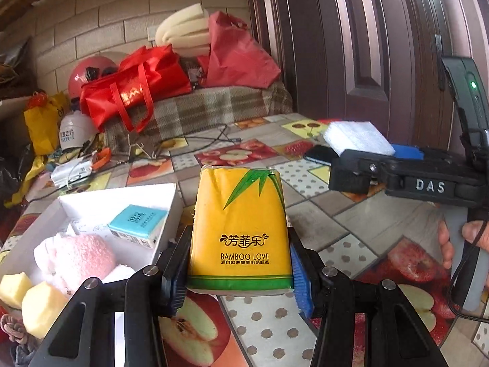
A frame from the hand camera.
To make the teal tissue pack at (137, 224) as far from the camera as the yellow tissue pack at (240, 254), which way would the teal tissue pack at (137, 224) need to move, away from the camera or toward the camera?
=> Toward the camera.
Should a gripper that must stay clear of the yellow tissue pack at (240, 254) avoid moving right from the teal tissue pack at (137, 224), as seen by the camera?
=> Yes.
If the camera were centred on the teal tissue pack at (137, 224) and should pan to centre the yellow tissue pack at (240, 254), which pan direction would be an error, left or right?
=> Left.
